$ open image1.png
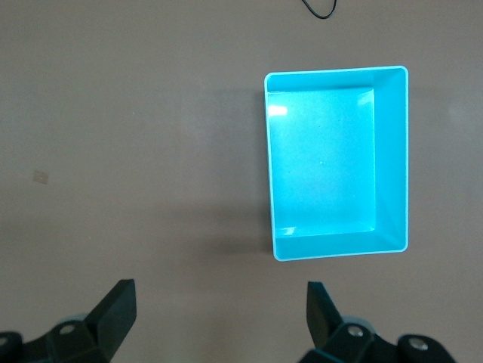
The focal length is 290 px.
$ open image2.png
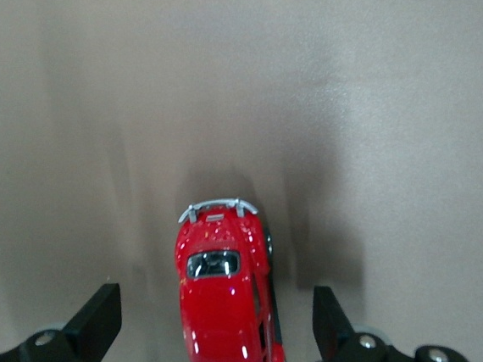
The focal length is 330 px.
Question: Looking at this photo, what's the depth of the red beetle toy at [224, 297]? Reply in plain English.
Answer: Its depth is about 13.7 centimetres.

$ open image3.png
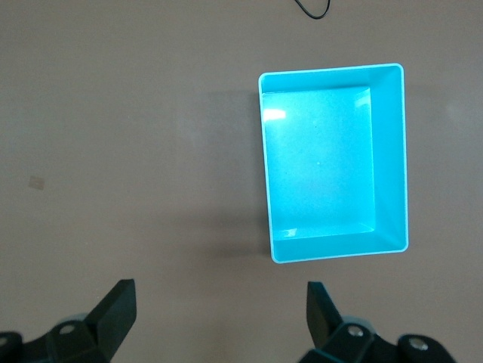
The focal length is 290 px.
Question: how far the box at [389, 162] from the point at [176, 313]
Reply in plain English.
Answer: It's about 52.0 centimetres.

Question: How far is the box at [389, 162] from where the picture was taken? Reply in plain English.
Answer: It's about 53.9 centimetres away.

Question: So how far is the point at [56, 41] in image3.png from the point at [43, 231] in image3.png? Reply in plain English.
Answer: The distance is about 37.5 centimetres.

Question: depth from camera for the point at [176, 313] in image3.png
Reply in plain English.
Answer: 61.1 centimetres, roughly.

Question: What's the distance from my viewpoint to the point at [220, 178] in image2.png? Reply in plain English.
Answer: 17.1 centimetres or so.

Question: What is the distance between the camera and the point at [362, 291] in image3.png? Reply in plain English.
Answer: Estimated at 61.6 centimetres.

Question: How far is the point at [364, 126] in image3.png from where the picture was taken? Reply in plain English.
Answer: Close to 58.7 centimetres.

